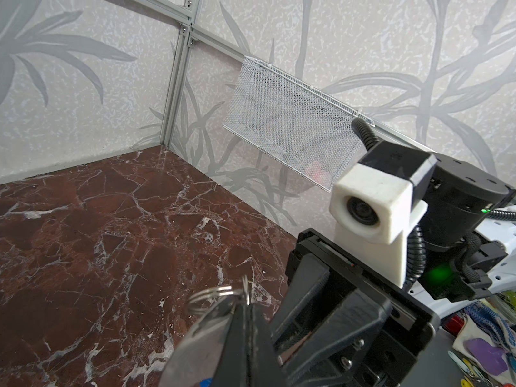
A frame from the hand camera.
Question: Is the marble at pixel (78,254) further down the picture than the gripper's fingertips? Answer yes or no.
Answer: no

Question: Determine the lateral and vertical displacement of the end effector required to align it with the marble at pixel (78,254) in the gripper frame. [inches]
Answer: left: 11.9 and down: 7.1

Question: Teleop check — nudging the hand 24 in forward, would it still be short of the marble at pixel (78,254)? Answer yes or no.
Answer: no

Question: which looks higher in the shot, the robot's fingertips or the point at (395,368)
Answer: the robot's fingertips

